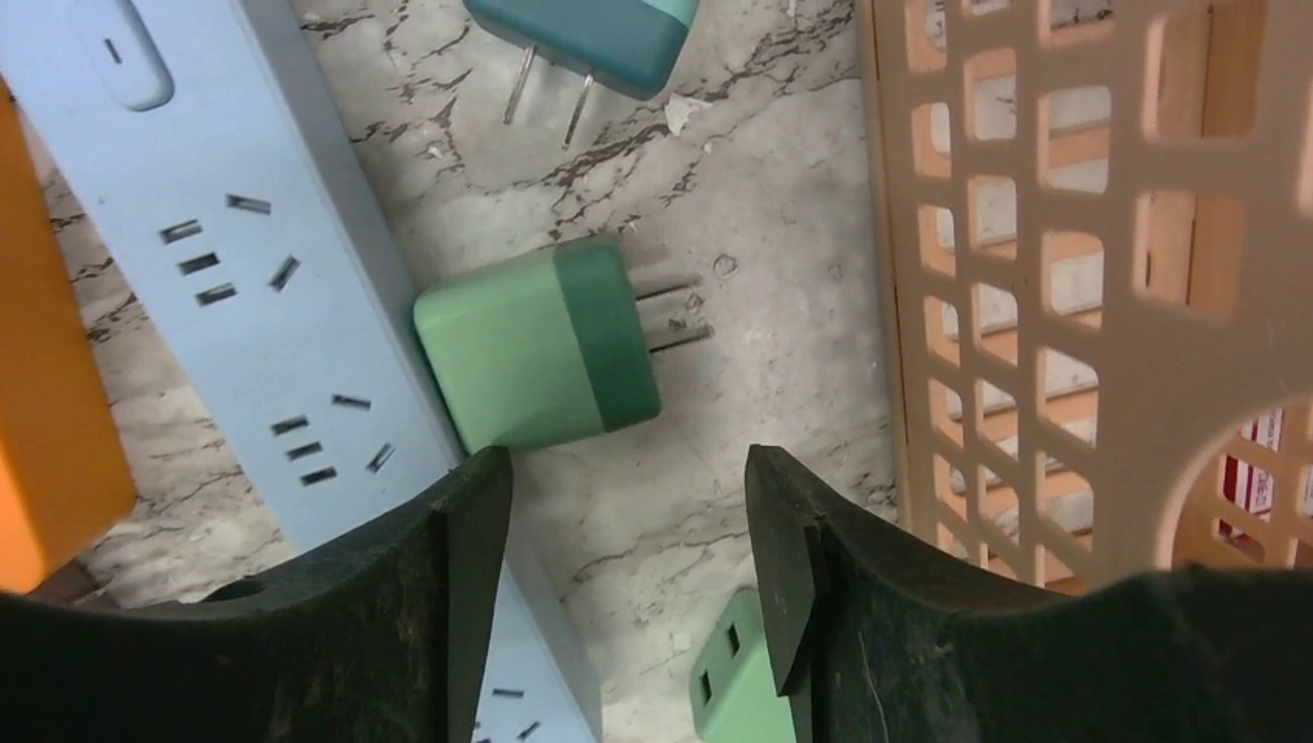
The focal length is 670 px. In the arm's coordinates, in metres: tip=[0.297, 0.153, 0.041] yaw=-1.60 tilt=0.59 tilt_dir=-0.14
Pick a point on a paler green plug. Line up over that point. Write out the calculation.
Paler green plug: at (539, 352)
Going straight down, the gripper lands at: (625, 413)
Error right in the picture ~ -0.019 m
Error up in the picture ~ 0.024 m
Picture right, in the arm's axes = (cos(yaw), sin(yaw)) = (cos(-1.60), sin(-1.60)) = (-0.029, -1.000)
Picture up, in the arm's axes = (-sin(yaw), cos(yaw)) = (1.000, -0.029)
Move = error right * picture right + error up * picture up = -0.019 * (-0.029, -1.000) + 0.024 * (1.000, -0.029) = (0.025, 0.018) m
Goal = tip + move = (0.297, 0.153) + (0.025, 0.018) = (0.322, 0.171) m
Distance to move = sqrt(0.025**2 + 0.018**2) = 0.031 m
Lined up before moving (within 0.02 m)? 0.031 >= 0.02, so no
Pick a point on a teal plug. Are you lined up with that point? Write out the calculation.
Teal plug: at (613, 39)
Going straight down, the gripper lands at: (625, 413)
Error right in the picture ~ -0.001 m
Error up in the picture ~ 0.085 m
Picture right, in the arm's axes = (cos(yaw), sin(yaw)) = (cos(-1.60), sin(-1.60)) = (-0.029, -1.000)
Picture up, in the arm's axes = (-sin(yaw), cos(yaw)) = (1.000, -0.029)
Move = error right * picture right + error up * picture up = -0.001 * (-0.029, -1.000) + 0.085 * (1.000, -0.029) = (0.085, -0.001) m
Goal = tip + move = (0.297, 0.153) + (0.085, -0.001) = (0.382, 0.152) m
Distance to move = sqrt(0.085**2 + (-0.001)**2) = 0.085 m
Lined up (within 0.02 m)? 0.085 >= 0.02, so no
